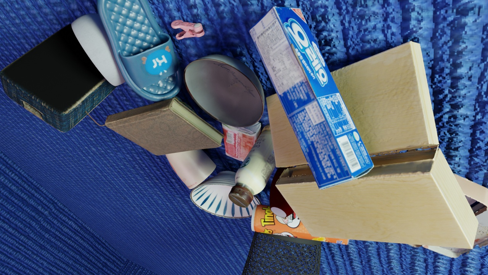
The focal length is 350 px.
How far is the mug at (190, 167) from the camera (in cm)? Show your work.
Opposite edges: (167, 154), (194, 187)
Real span ≈ 10.4 cm
Apparent span = √((194 − 167)² + (187 − 154)²) = 43 px
Depth = focal length × real span ÷ apparent span = 350 × 10.4 ÷ 43 = 84.7 cm
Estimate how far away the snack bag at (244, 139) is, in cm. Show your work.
Opposite edges: (221, 126), (261, 126)
Real span ≈ 8.1 cm
Apparent span = 261 − 221 = 40 px
Depth = focal length × real span ÷ apparent span = 350 × 8.1 ÷ 40 = 70.9 cm
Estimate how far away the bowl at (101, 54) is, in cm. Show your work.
Opposite edges: (85, 14), (114, 86)
Real span ≈ 14.1 cm
Apparent span = √((114 − 85)² + (86 − 14)²) = 78 px
Depth = focal length × real span ÷ apparent span = 350 × 14.1 ÷ 78 = 63.3 cm
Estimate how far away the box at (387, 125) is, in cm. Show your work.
Opposite edges: (405, 43), (472, 248)
Real span ≈ 30.5 cm
Apparent span = √((472 − 405)² + (248 − 43)²) = 216 px
Depth = focal length × real span ÷ apparent span = 350 × 30.5 ÷ 216 = 49.4 cm
